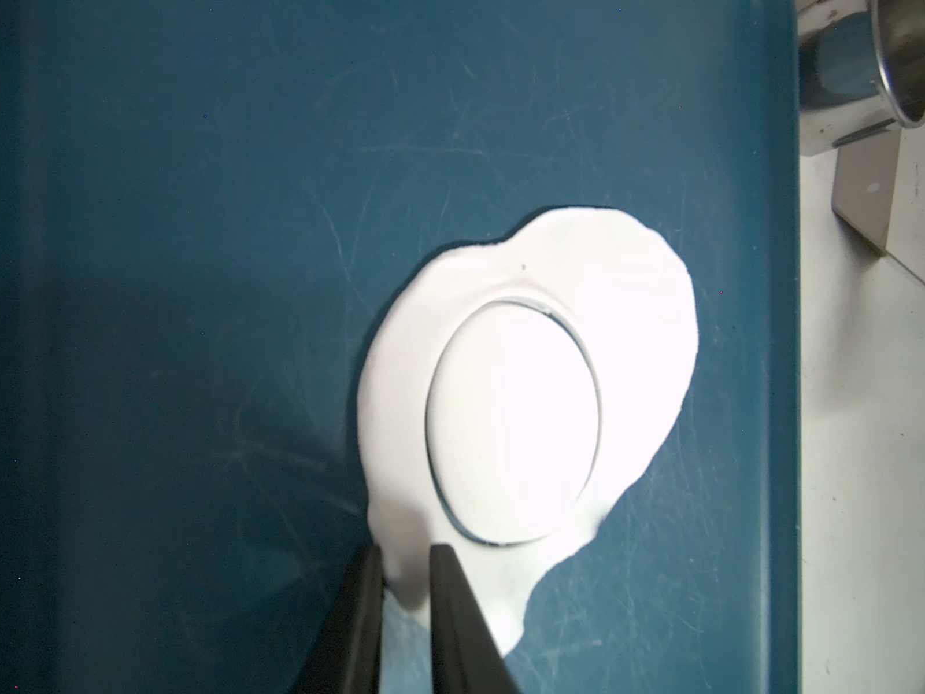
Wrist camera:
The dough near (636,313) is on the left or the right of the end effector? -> right
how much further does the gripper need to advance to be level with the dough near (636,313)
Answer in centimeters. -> 6.1 cm
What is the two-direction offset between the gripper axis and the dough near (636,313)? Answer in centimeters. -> right 7.8 cm; up 3.5 cm
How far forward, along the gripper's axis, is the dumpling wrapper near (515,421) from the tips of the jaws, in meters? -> 0.028 m
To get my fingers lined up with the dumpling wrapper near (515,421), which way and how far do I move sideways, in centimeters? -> right 3.0 cm
